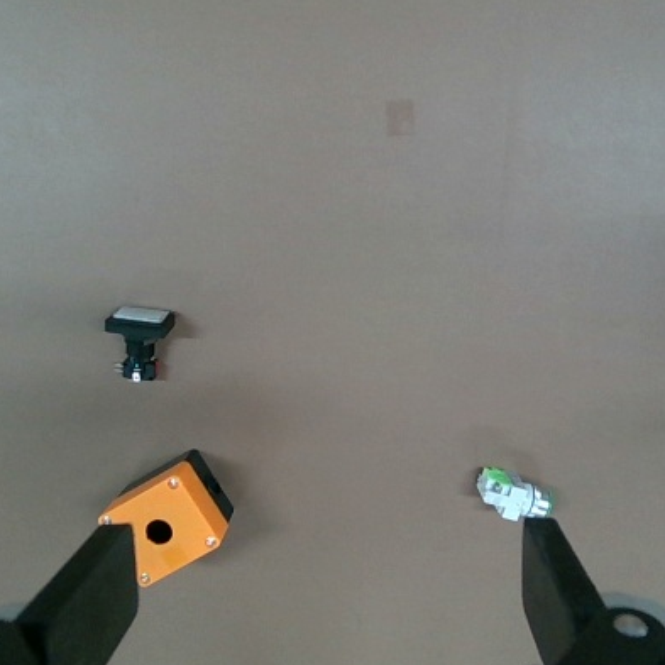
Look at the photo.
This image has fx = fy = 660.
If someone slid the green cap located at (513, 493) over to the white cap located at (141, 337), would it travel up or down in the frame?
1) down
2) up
2
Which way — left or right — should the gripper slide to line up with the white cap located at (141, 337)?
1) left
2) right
1
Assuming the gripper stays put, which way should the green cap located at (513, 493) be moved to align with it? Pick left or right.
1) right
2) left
2
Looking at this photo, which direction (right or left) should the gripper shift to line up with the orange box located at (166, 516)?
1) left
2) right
1
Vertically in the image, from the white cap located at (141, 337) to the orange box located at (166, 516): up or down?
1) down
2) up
1
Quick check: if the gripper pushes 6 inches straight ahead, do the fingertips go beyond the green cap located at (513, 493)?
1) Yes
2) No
2
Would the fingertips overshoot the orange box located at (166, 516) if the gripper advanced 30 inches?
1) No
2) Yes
2
